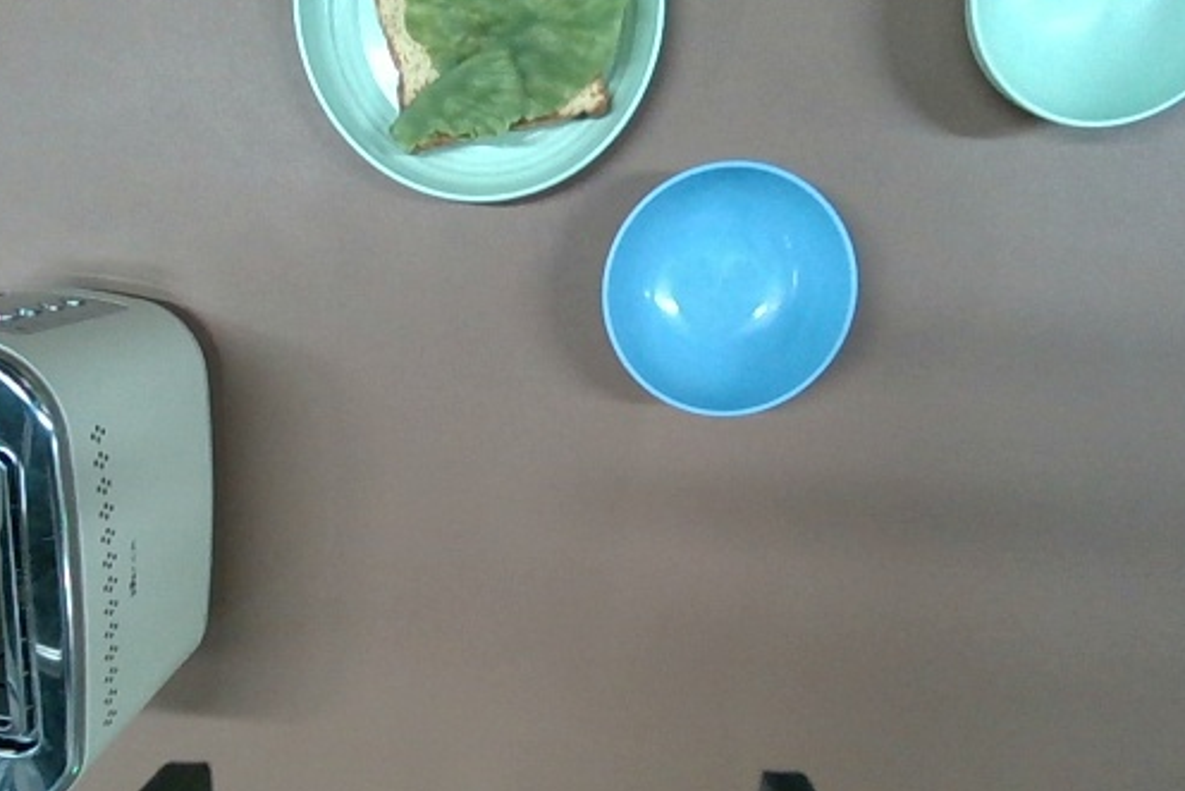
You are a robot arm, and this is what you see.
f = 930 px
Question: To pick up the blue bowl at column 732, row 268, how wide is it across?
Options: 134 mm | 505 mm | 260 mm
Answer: 134 mm

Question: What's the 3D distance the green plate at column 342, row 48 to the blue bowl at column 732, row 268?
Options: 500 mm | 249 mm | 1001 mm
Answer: 249 mm

